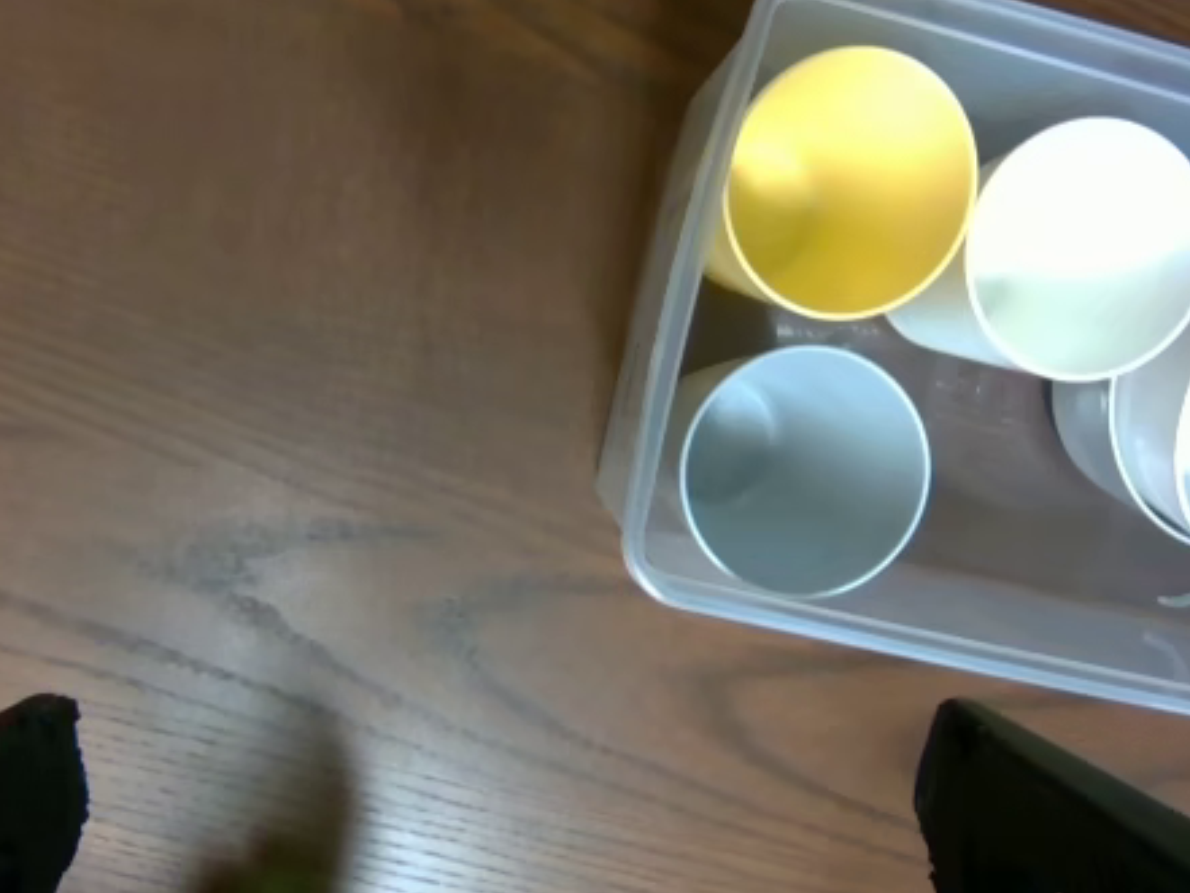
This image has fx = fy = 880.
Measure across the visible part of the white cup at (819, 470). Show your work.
Physical size ~ 7.9 cm
Edges: (662, 470), (929, 470)
Apparent size = 929 - 662 = 267 px
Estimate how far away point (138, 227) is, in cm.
31.9
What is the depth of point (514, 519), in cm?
34.3
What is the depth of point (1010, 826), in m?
0.075
